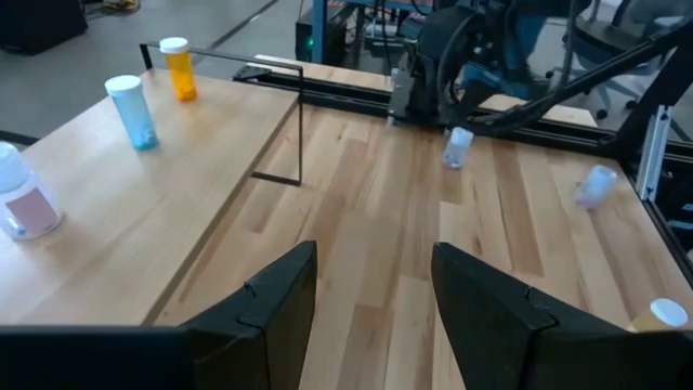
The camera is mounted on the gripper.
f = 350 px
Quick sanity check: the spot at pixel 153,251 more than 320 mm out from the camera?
nope

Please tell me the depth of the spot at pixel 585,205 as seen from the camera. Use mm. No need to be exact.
528 mm

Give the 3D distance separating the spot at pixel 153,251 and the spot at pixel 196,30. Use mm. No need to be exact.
3435 mm

